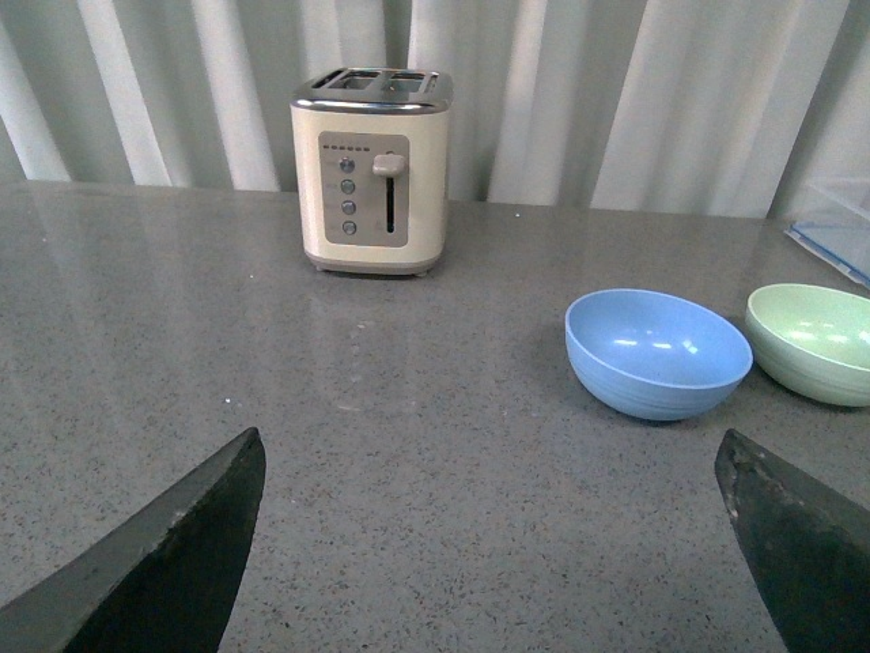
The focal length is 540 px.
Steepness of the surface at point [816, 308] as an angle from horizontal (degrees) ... 59 deg
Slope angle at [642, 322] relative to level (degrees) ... 65 deg
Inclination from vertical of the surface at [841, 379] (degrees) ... 17 deg
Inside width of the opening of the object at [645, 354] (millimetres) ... 128 mm
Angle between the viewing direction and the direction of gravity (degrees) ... 59 deg
